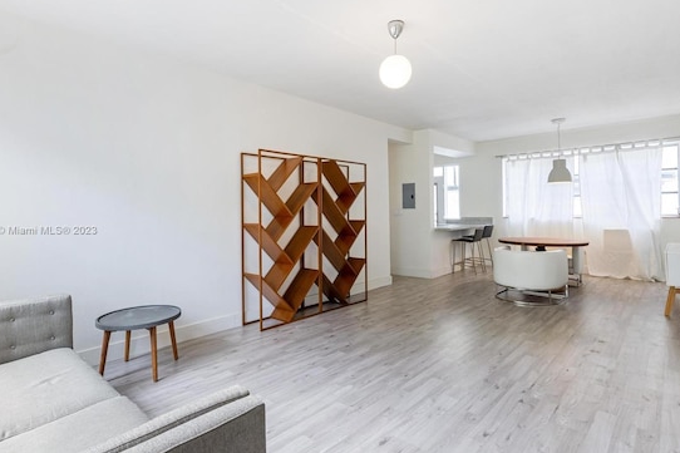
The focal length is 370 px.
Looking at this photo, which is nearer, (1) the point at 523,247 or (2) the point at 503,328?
(2) the point at 503,328

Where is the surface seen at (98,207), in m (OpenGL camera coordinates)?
(-1.91, 0.15, -2.90)

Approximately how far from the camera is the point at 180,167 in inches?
133

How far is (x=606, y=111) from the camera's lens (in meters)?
5.28

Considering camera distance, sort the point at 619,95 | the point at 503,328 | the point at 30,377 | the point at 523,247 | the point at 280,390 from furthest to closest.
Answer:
the point at 523,247 > the point at 619,95 > the point at 503,328 > the point at 280,390 > the point at 30,377

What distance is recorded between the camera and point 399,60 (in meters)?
2.56

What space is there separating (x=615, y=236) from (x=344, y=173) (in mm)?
4594

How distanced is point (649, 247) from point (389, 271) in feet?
13.4

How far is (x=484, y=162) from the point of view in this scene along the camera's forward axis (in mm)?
7537

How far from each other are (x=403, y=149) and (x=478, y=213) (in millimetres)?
2280

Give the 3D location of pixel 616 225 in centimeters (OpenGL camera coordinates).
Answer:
(456, 2, -611)

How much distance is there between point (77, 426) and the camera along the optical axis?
1373 millimetres

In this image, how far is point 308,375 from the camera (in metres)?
2.67

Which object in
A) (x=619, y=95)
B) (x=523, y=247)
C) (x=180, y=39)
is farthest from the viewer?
(x=523, y=247)

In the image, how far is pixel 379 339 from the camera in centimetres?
341

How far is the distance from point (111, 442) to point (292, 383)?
1871mm

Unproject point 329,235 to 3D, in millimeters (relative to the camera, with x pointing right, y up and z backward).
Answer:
(-141, -120, -4900)

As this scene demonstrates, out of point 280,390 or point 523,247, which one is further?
point 523,247

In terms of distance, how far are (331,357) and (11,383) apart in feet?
6.53

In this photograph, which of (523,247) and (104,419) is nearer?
(104,419)

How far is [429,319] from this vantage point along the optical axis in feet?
13.1

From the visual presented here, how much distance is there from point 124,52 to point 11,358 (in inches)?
94.8

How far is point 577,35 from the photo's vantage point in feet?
9.73
